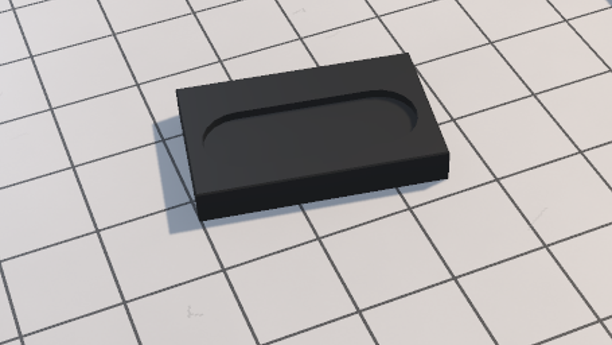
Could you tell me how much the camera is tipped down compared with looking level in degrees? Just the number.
45

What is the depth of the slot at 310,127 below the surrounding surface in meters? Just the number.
0.003

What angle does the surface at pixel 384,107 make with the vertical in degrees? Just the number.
90

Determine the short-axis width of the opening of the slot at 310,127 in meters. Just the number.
0.026

